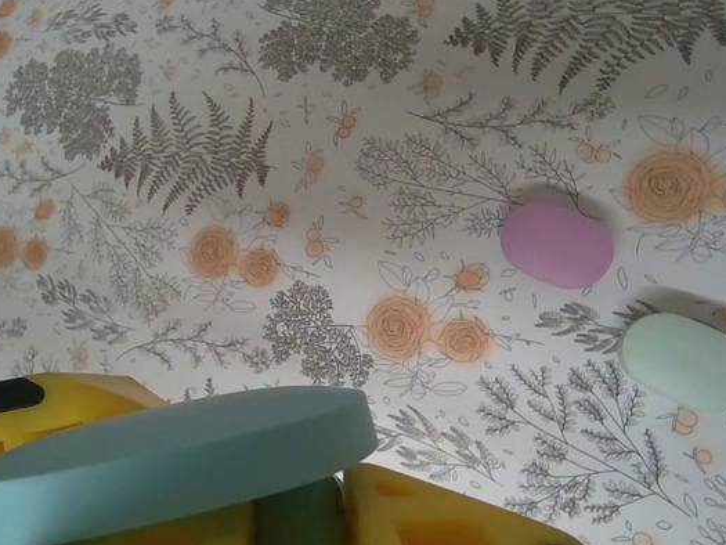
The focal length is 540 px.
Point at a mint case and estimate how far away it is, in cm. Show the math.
Location: (678, 358)
Edges: (667, 398), (696, 321)
Apparent size = sqrt((696 - 667)^2 + (398 - 321)^2) = 82 px
True size: about 4.2 cm
Distance = focal length * true size / apparent size = 540 * 4.2 / 82 = 27.7 cm
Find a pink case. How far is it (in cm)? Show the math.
Location: (556, 244)
Edges: (505, 218), (607, 267)
Apparent size = sqrt((607 - 505)^2 + (267 - 218)^2) = 113 px
True size: about 5.9 cm
Distance = focal length * true size / apparent size = 540 * 5.9 / 113 = 28.2 cm
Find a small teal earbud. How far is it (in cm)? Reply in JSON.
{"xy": [303, 531], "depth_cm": 8.0}
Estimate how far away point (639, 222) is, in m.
0.305
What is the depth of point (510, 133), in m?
0.338
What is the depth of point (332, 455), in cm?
6.9
